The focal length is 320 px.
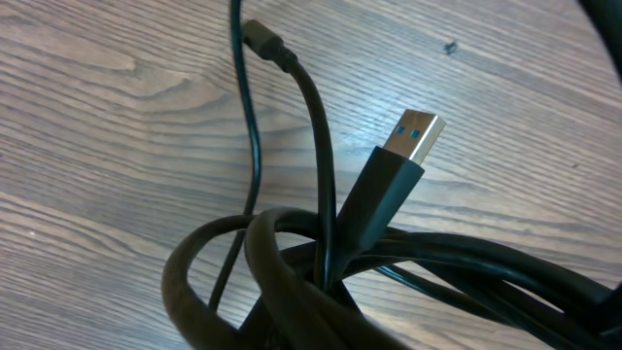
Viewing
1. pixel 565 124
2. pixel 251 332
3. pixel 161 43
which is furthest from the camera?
pixel 565 124

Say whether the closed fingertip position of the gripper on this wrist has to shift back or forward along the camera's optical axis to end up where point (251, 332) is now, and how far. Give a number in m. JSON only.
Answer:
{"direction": "back", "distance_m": 0.035}

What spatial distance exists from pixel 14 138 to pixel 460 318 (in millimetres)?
364

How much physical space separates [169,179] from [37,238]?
0.108m

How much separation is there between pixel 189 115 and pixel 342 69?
0.116m

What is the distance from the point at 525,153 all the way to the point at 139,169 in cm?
29.3

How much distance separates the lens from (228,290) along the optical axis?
0.242 metres

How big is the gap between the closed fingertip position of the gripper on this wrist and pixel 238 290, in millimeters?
166

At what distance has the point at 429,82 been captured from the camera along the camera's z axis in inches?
9.24

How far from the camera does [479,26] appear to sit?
0.763 ft

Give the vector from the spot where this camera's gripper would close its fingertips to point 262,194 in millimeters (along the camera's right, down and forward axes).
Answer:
(-36, -19, 141)

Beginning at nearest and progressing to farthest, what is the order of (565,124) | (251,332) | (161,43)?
(251,332) < (161,43) < (565,124)

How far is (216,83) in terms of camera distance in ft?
0.745

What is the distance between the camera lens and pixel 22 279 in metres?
0.234

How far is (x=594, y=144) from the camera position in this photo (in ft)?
0.807

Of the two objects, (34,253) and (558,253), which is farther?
(558,253)

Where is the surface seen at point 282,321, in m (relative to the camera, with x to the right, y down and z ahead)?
(-0.006, 0.028, 0.061)

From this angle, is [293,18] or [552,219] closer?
[293,18]

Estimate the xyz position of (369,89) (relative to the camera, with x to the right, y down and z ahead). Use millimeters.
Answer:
(43, -63, 233)

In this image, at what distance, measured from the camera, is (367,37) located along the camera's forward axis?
9.03 inches

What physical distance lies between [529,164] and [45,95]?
1.193 feet

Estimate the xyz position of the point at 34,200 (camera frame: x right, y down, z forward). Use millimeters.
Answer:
(-203, 19, 229)

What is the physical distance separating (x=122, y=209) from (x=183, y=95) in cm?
9.5

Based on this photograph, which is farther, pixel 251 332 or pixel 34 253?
pixel 34 253

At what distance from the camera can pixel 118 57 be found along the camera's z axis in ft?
0.730

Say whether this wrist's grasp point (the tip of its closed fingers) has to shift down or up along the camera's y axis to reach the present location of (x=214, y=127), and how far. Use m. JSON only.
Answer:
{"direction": "up", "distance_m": 0.068}

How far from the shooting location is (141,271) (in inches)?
9.35
